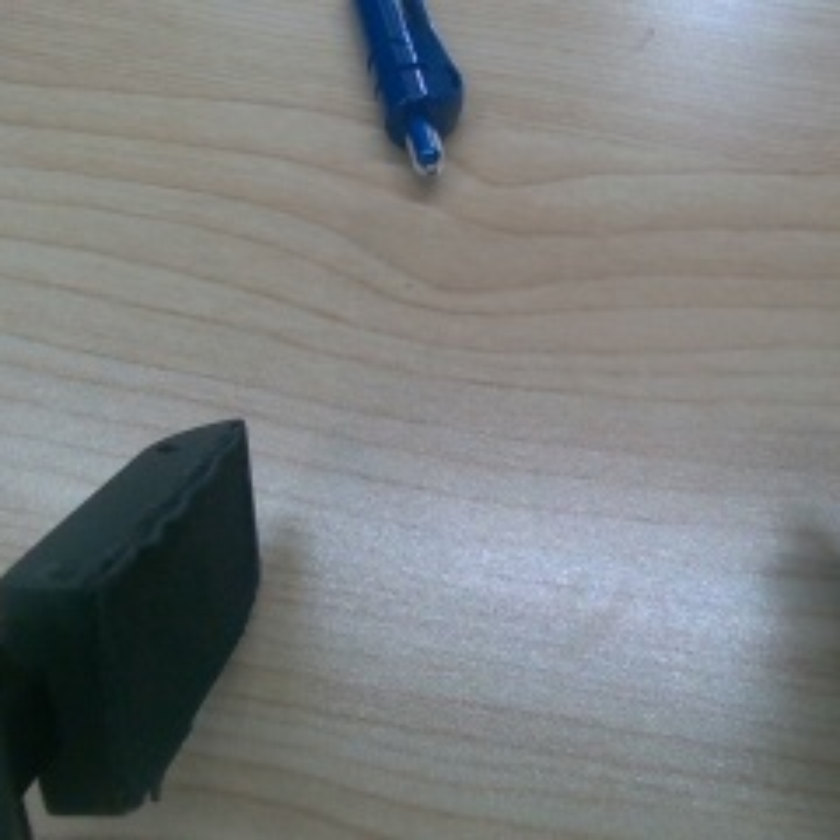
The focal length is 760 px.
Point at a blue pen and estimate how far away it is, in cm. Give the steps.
Pixel: (421, 85)
Opposite edges: (380, 92), (457, 71)
Span in pixels = sqrt((457 - 380)^2 + (92 - 71)^2) = 80 px
Actual span: about 1.5 cm
Distance from the camera = focal length * actual span / span in pixels = 760 * 1.5 / 80 = 14.2 cm
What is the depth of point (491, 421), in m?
0.115
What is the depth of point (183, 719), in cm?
7.1
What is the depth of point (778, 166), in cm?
14.0
